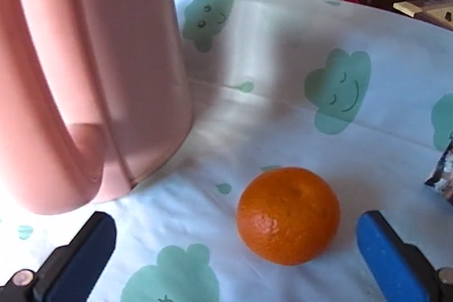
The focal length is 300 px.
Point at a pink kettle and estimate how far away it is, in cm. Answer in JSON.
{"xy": [31, 2], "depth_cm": 7.9}
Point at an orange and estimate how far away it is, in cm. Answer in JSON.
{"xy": [287, 215], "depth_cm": 11.6}
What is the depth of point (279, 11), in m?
0.21
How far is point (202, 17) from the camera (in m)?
0.23
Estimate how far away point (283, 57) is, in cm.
21.4
